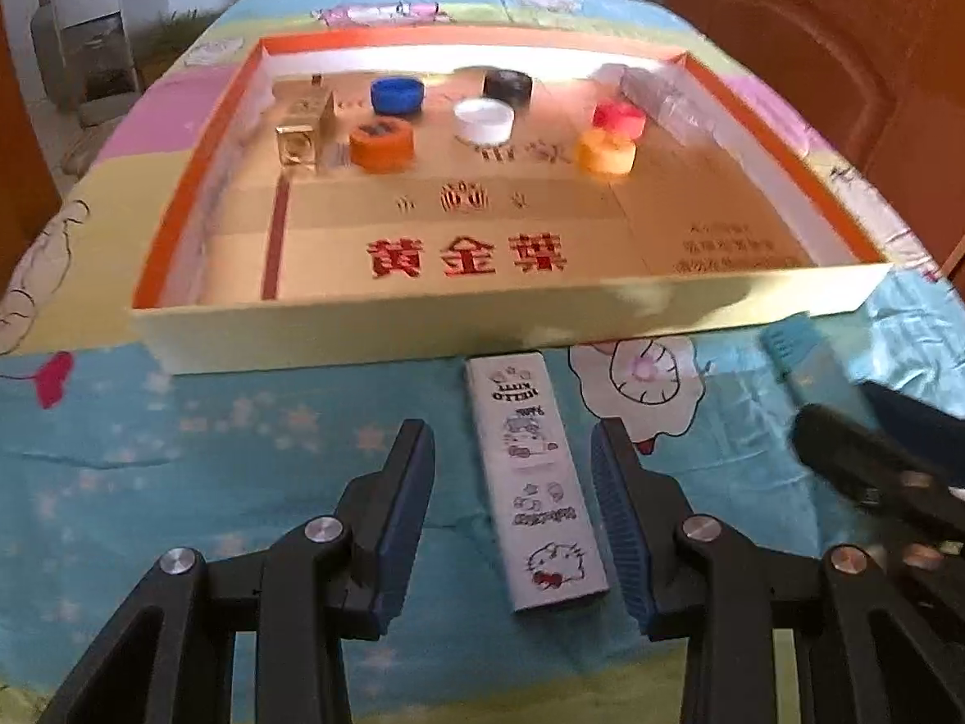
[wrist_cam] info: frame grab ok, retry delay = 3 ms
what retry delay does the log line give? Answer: 3 ms
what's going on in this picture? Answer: a black gripper is reaching over a slim box on a cartoon-patterned cloth, with a shallow cardboard box holding some small items behind it.
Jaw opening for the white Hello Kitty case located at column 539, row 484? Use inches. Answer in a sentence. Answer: It's about 1.0 inches across.
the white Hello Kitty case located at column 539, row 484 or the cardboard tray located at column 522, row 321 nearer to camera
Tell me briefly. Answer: Going with the white Hello Kitty case.
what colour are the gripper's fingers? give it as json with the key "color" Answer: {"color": "black"}
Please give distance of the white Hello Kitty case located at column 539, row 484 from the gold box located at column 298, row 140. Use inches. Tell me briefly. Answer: Straight line: 7.0 inches.
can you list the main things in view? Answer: shallow cardboard box, bottle caps, small gold box, slim hello kitty box, patterned tablecloth, black gripper
